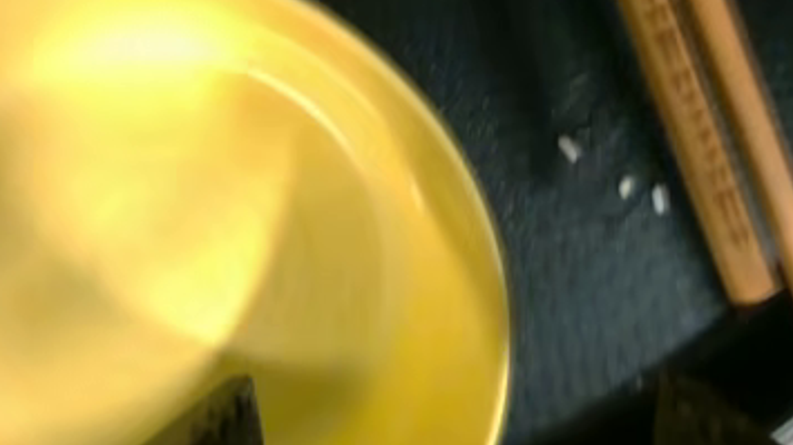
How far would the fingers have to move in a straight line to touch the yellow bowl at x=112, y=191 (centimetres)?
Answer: 8.5 cm
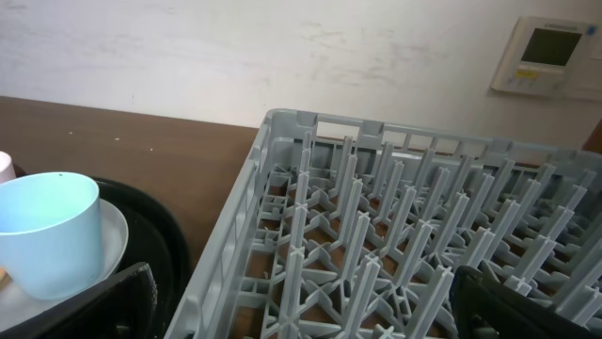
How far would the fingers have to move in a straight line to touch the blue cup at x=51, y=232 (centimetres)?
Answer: 20.1 cm
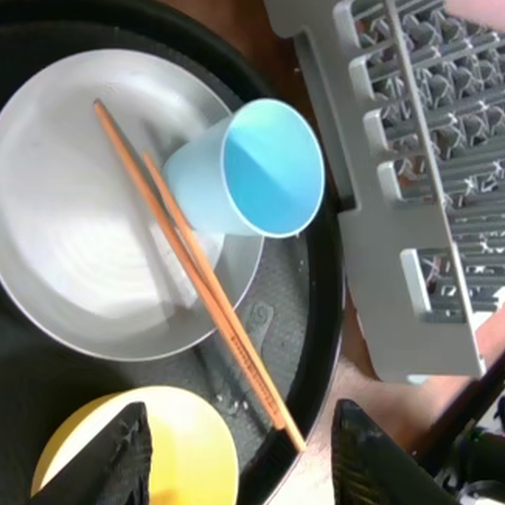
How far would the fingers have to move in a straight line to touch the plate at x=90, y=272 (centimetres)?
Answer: 22.7 cm
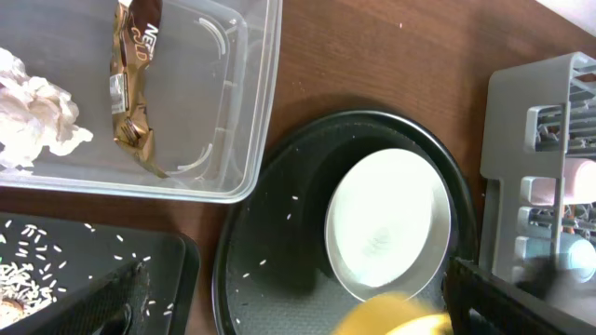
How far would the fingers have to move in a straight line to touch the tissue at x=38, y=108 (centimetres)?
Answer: 22.6 cm
